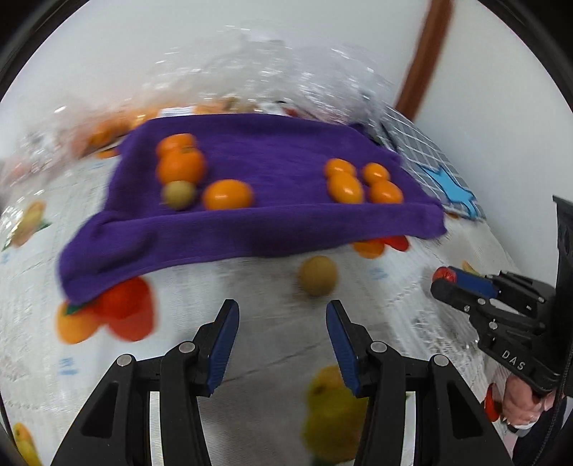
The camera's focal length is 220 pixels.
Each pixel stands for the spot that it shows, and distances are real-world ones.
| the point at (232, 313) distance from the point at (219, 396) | 5cm |
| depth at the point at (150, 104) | 25cm |
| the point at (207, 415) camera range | 9cm |
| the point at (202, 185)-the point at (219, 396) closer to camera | the point at (219, 396) |
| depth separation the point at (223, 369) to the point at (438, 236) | 15cm |
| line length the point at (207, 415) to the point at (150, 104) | 40cm |
